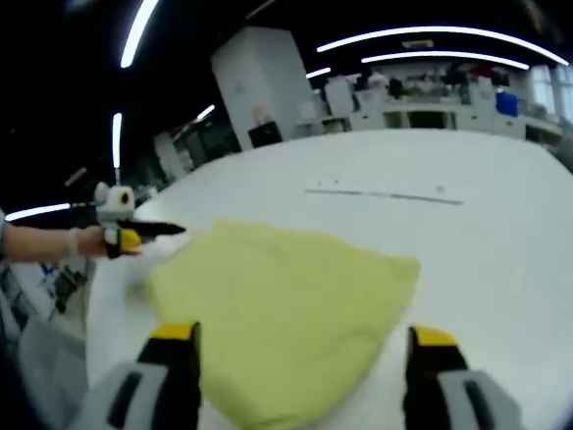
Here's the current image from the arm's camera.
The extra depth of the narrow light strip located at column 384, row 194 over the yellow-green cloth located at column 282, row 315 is 142mm.
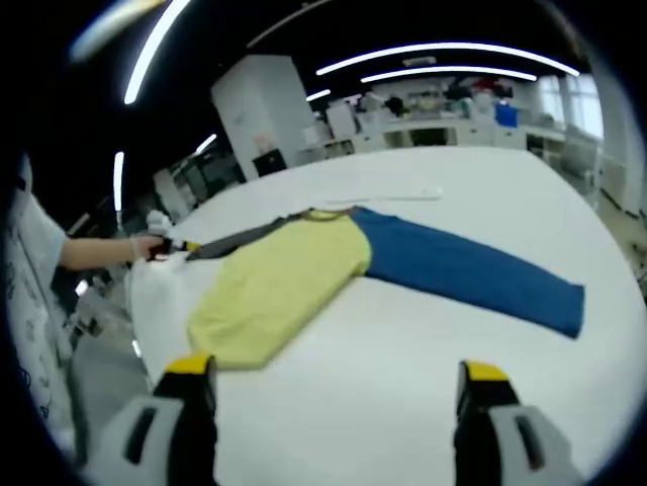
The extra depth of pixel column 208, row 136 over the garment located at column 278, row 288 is 3621mm.
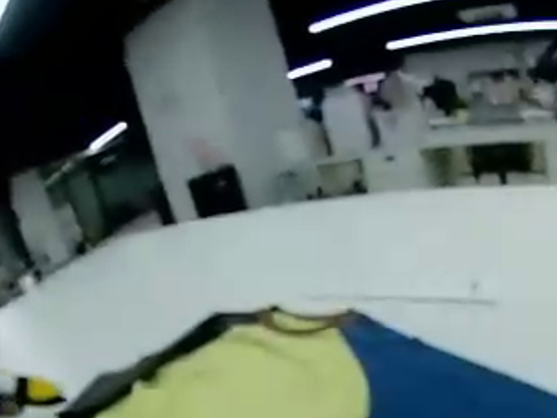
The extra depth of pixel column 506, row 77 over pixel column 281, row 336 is 4632mm.
